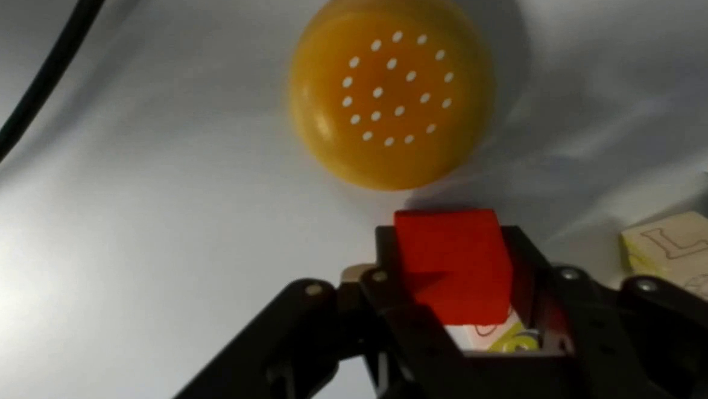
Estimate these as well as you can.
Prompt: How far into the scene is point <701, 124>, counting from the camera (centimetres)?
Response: 16.7 cm

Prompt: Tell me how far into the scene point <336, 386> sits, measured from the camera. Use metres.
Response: 0.224 m

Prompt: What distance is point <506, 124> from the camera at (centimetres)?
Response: 16.7 cm

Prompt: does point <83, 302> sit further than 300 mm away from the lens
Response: no

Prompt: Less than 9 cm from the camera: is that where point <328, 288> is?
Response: no

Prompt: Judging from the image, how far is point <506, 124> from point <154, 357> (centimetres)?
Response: 19.1 cm

